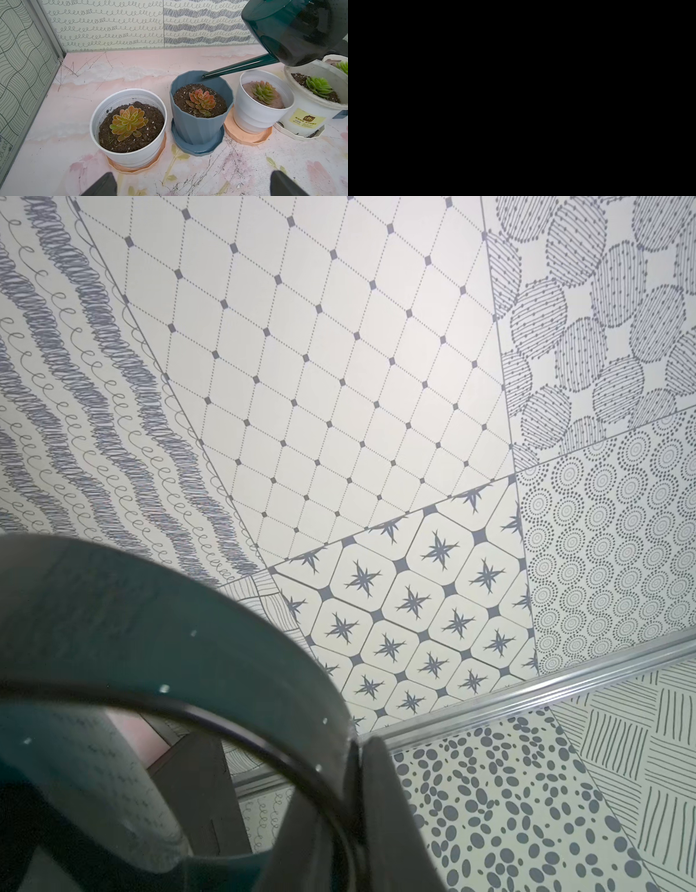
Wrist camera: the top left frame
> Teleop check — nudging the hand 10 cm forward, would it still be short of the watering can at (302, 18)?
yes
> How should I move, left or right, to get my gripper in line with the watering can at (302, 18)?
right
